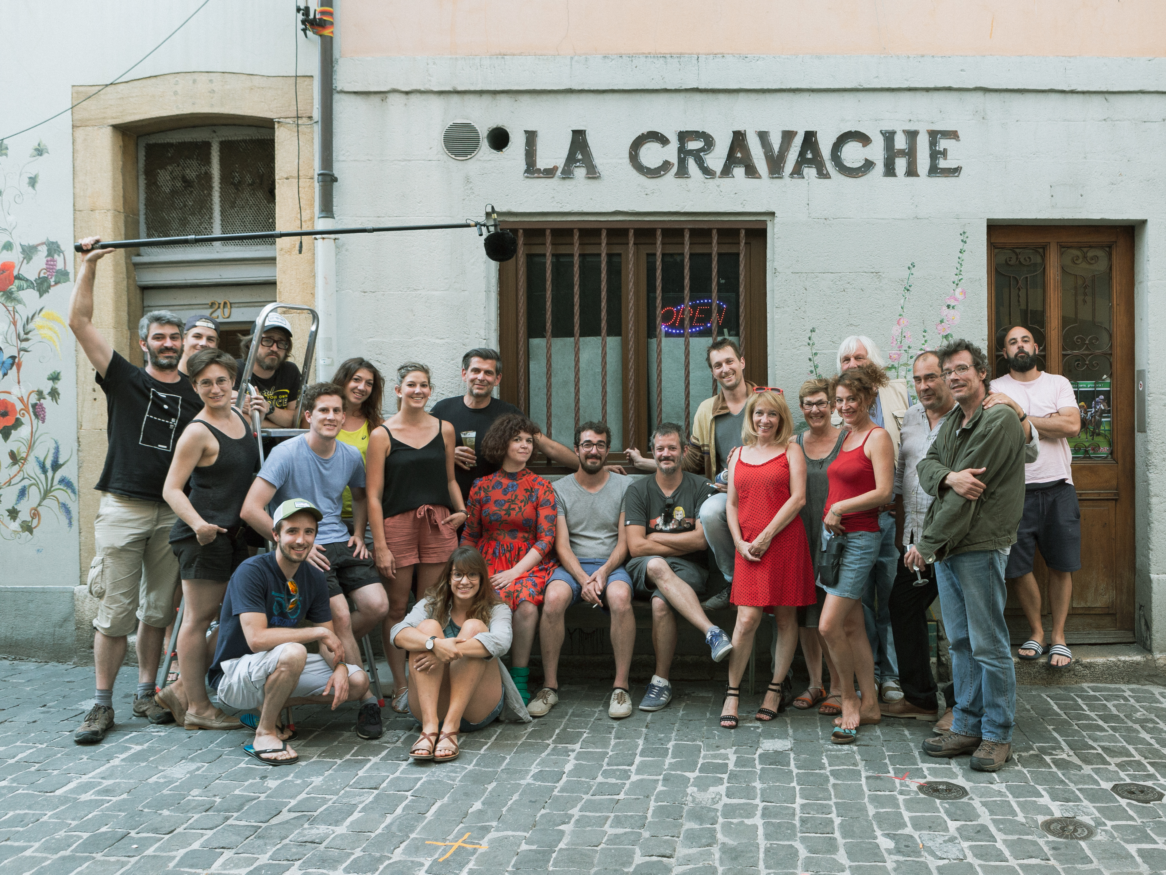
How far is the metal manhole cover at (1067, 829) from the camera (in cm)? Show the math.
Opposite edges: (1040, 826), (1095, 829)
Actual size ≈ 21.3 cm
Size in the image = √((1095 − 1040)² + (829 − 826)²) = 55 px
Focal length ≈ 940 px
Distance from the camera = focal length × actual size ÷ size in the image = 940 × 21.3 ÷ 55 = 364.0 cm
